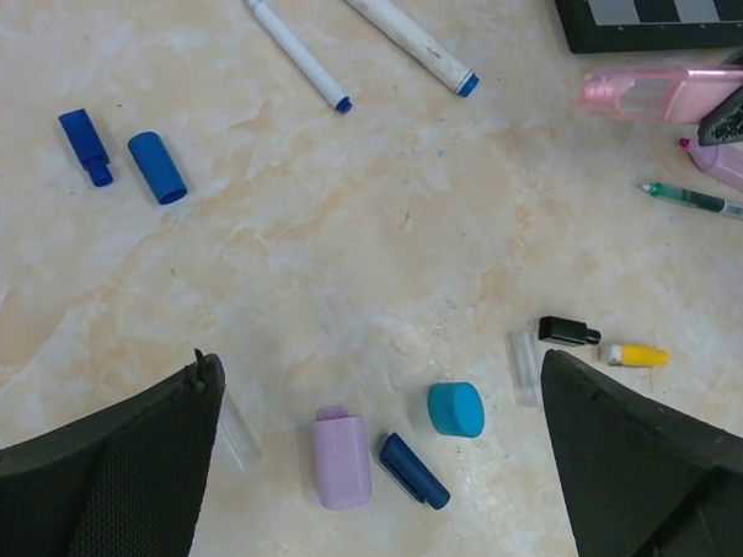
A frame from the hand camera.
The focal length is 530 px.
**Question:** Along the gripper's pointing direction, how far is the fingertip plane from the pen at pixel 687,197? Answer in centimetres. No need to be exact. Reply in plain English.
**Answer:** The axial distance from the jaws to the pen at pixel 687,197 is 19 centimetres.

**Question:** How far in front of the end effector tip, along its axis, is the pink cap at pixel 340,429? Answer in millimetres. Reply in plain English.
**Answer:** Looking down the gripper's axis, the fingertips are behind the pink cap at pixel 340,429 by 26 millimetres.

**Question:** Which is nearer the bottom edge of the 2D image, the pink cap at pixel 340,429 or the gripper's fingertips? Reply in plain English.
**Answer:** The pink cap at pixel 340,429 is nearer the bottom of the 2D image than the gripper's fingertips.

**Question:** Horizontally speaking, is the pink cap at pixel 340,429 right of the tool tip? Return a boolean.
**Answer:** false

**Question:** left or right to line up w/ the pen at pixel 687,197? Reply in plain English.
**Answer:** The pen at pixel 687,197 lies to the gripper's right.

